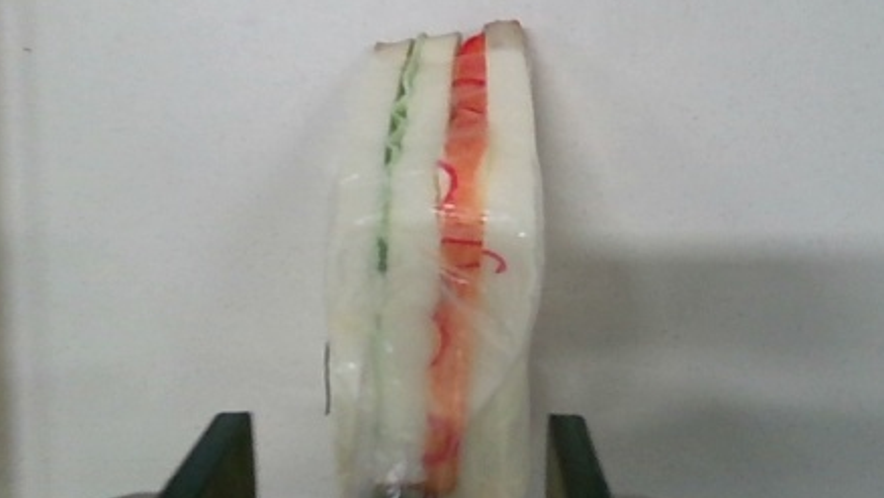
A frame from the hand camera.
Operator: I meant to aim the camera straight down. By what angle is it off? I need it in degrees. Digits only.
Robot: 12
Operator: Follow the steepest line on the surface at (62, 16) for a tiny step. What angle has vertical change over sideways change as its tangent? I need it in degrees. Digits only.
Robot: 1
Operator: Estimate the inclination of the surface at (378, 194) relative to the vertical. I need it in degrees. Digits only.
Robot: 48
